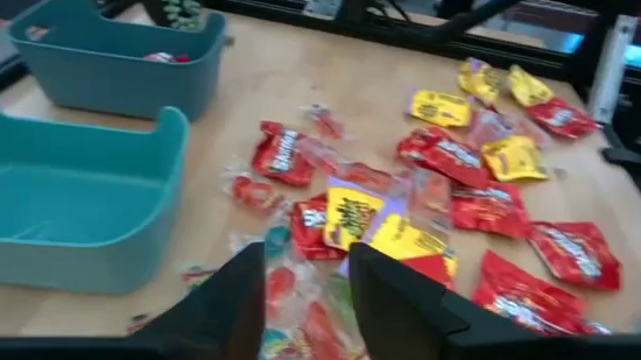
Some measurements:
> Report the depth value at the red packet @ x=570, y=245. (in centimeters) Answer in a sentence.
The red packet @ x=570, y=245 lies at roughly 33.3cm from the camera.
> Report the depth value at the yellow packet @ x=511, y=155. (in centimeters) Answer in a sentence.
The yellow packet @ x=511, y=155 lies at roughly 41.3cm from the camera.
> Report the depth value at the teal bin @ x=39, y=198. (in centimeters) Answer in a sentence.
The teal bin @ x=39, y=198 lies at roughly 32.1cm from the camera.
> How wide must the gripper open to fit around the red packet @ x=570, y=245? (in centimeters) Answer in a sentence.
To fit around the red packet @ x=570, y=245, the fingers should spread 6.3cm.
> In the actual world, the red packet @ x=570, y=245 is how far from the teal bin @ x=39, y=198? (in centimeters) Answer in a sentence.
A string stretched from the red packet @ x=570, y=245 to the teal bin @ x=39, y=198 would measure 46.7cm.
